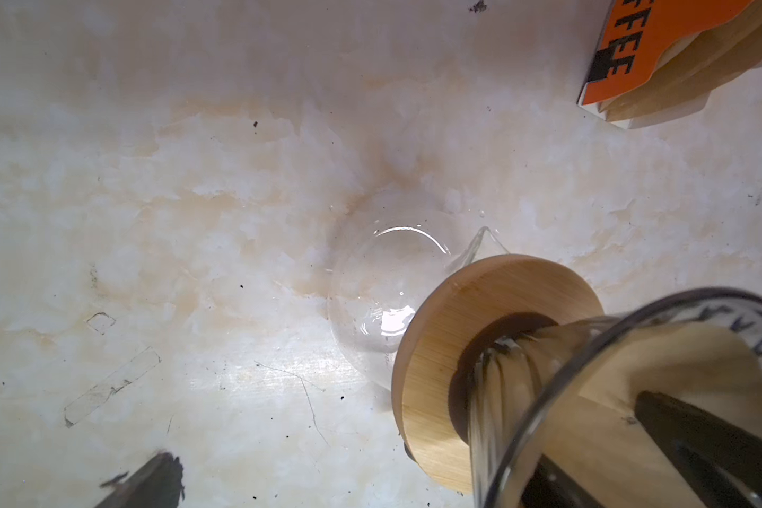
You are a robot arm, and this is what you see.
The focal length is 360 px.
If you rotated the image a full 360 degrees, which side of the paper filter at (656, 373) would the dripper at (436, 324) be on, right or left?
left
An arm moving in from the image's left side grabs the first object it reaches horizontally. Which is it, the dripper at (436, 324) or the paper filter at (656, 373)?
the dripper
